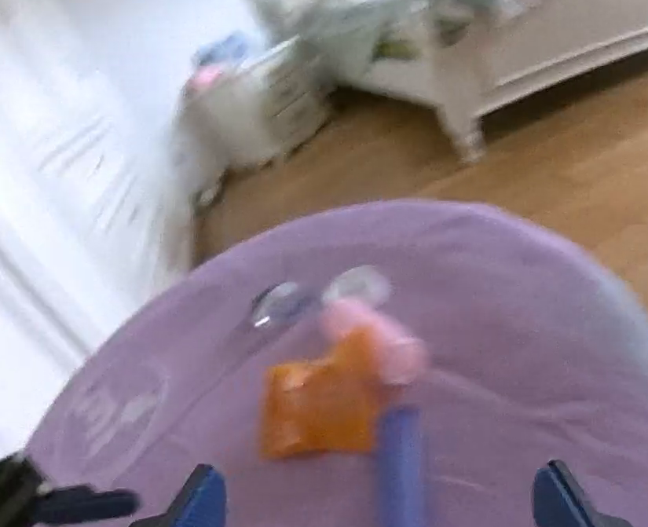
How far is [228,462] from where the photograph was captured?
27.8cm

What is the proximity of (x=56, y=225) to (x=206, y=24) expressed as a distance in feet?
7.845

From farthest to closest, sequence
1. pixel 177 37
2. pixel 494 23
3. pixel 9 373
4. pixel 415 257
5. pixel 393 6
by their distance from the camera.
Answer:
pixel 177 37 → pixel 393 6 → pixel 494 23 → pixel 9 373 → pixel 415 257

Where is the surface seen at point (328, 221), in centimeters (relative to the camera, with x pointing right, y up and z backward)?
(0.4, 3.9, -45.2)

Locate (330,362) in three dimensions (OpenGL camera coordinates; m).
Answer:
(0.003, -0.053, -0.259)

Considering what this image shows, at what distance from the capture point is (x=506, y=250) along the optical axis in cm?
29.6

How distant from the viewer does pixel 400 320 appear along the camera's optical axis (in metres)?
0.299

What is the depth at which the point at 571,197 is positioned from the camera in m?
1.301

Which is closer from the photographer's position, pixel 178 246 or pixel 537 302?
pixel 537 302

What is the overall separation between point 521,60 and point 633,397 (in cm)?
173.9

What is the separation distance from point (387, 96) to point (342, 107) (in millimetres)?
384

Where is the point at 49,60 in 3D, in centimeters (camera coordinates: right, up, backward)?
(-107.2, 83.4, -156.6)

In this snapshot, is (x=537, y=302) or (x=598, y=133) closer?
(x=537, y=302)

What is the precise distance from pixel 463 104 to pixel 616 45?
0.803m

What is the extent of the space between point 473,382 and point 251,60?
9.616 feet

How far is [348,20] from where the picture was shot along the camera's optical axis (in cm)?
245.7

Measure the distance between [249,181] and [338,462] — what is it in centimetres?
269.3

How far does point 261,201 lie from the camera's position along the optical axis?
2449 millimetres

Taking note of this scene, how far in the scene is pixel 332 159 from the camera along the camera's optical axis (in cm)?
244.2

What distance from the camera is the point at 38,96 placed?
1323mm

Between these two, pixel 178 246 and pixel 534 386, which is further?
pixel 178 246

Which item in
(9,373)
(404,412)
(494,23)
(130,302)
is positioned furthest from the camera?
(494,23)

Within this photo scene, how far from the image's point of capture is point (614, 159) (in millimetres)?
1352
